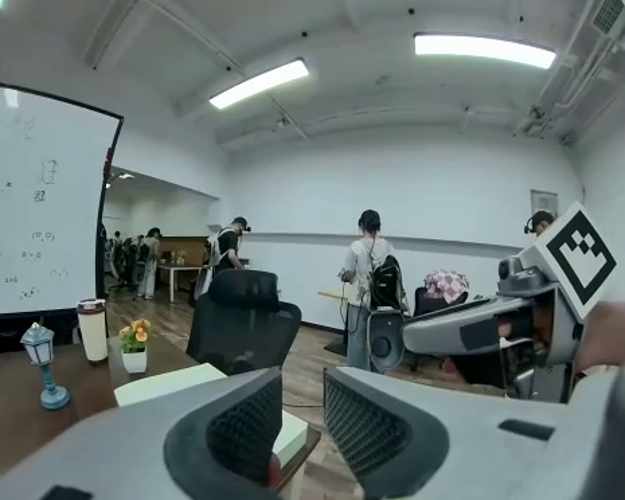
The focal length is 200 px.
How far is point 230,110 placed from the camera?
109.66 inches

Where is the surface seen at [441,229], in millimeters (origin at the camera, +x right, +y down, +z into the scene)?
(1561, -275, 2255)

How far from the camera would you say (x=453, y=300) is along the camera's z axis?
1.50m

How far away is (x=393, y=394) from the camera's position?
0.06m

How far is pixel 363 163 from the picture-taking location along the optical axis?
8.869 feet

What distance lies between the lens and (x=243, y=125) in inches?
124.83

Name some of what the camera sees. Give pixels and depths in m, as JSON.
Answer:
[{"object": "folder", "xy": [167, 385], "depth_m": 0.320}]

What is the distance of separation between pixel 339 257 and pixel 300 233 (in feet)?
2.27

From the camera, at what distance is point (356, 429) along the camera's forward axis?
6.8 centimetres

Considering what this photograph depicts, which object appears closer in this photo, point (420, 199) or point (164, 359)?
point (164, 359)

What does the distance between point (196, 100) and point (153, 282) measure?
142.33 inches

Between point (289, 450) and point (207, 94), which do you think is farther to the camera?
point (207, 94)

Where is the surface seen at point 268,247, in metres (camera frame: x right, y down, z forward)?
(-0.728, -0.039, 3.283)

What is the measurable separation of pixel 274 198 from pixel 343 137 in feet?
4.63

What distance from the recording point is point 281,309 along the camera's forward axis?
81.6 centimetres

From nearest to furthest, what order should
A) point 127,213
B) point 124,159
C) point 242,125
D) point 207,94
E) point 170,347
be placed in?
point 170,347 < point 124,159 < point 207,94 < point 242,125 < point 127,213

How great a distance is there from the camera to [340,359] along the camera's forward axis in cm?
194.2

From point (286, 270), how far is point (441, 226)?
2229 mm
